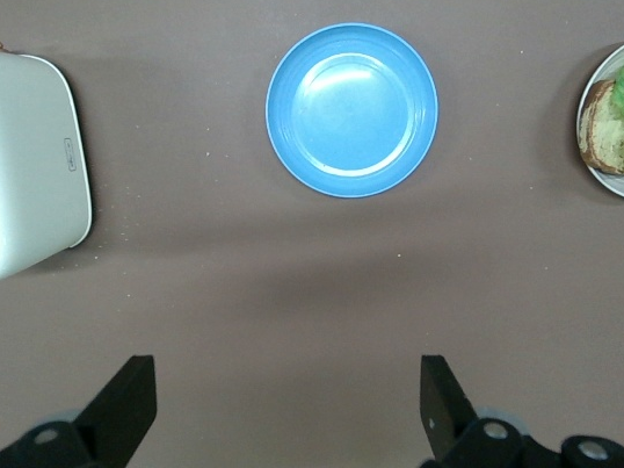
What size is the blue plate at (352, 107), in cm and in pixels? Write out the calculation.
True size ~ 19.9 cm
Opposite edges: (352, 23), (352, 196)
Size in pixels = 196 - 23 = 173 px
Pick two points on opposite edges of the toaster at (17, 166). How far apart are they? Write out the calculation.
True size ~ 21.9 cm
Opposite edges: (17, 55), (17, 271)
Size in pixels = 271 - 55 = 216 px
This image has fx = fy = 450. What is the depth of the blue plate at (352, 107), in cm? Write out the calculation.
Distance = focal length * true size / size in pixels = 450 * 19.9 / 173 = 51.8 cm
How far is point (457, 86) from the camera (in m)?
0.536
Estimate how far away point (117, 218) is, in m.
0.564
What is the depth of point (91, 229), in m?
0.566
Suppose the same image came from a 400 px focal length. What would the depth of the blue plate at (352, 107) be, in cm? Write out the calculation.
Distance = focal length * true size / size in pixels = 400 * 19.9 / 173 = 46.0 cm
